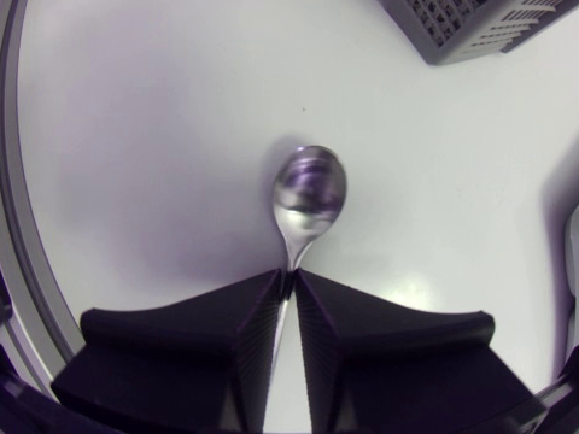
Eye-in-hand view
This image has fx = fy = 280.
How far away does the shiny metal spoon at (x=309, y=199) sit from the point where this was shot, in millimeters? A rough figure will do. Leave out the unit. -> 101
What depth does the camera see the point at (x=374, y=171) at, in millimeters? A rough figure will do. Leave out the unit. -> 117
What distance is the point at (x=100, y=275) from the camera at, in millimeters? A rough figure will do. Leave out the unit. -> 116
Any idea how far the shiny metal spoon at (x=309, y=199) is from the point at (x=100, y=275), in millimeters? A rough figure will do. Leave out the unit. -> 113
If you measured straight from the point at (x=216, y=204) to the point at (x=507, y=299) with a ruler, what would you get, in millimeters? A rough figure will do. Leave out the unit. -> 173
Along the viewing direction, how far away is the point at (x=425, y=118), in millimeters? A rough figure will do. Leave out the unit. -> 117
